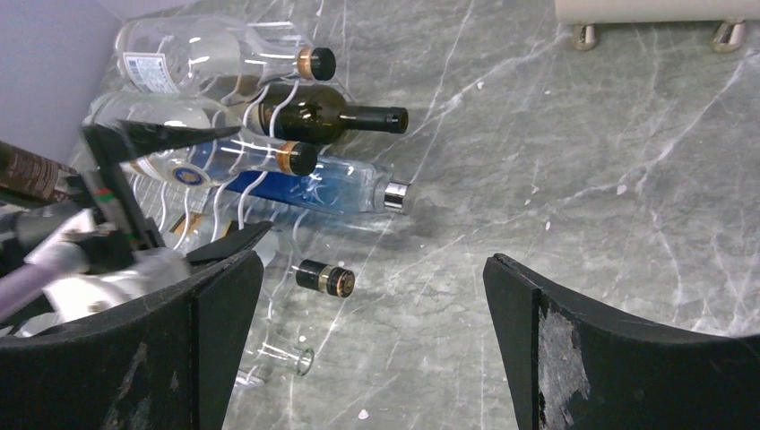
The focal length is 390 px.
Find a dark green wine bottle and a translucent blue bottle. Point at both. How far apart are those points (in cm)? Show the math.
Dark green wine bottle: at (317, 116), depth ≈ 45.4 cm
Translucent blue bottle: at (349, 187), depth ≈ 39.7 cm
Offset across the image ≈ 9.8 cm
Depth offset = 45.4 − 39.7 = 5.7 cm
Distance = √(offset across the image² + depth offset²) = √(9.8² + 5.7²) = 11.3 cm
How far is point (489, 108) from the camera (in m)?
0.446
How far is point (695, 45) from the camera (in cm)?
38.6
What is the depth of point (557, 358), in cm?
8.7
